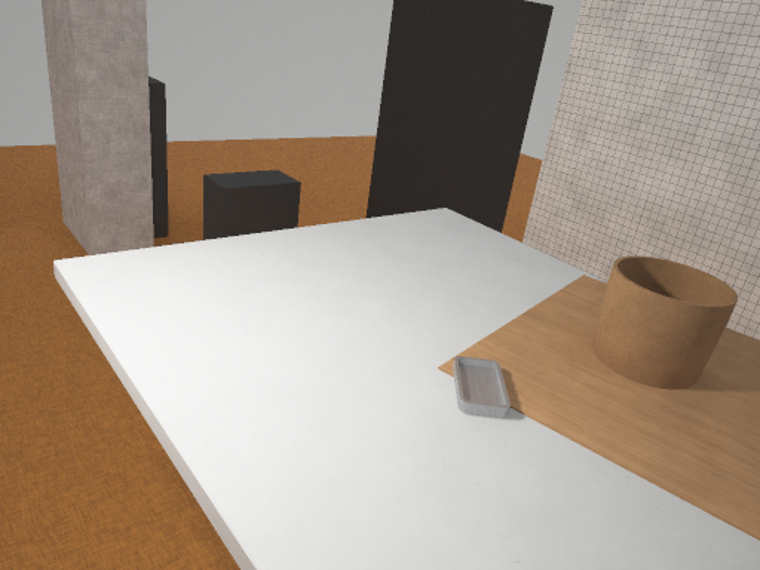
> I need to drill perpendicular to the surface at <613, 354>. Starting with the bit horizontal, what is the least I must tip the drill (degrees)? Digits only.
4
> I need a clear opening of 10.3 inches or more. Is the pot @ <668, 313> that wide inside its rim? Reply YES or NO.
NO
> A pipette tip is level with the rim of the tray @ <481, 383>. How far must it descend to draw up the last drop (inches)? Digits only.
0.3
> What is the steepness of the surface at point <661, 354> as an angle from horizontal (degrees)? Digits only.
87
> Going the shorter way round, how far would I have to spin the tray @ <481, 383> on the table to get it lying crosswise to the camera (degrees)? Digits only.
88
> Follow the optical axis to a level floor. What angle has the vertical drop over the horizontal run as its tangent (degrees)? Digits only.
25
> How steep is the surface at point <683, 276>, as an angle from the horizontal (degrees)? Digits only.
89
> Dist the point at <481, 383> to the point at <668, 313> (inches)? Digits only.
8.8
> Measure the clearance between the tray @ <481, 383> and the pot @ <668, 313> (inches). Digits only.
5.9
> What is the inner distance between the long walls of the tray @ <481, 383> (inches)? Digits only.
1.8
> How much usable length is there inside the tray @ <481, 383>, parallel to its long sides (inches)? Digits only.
3.3
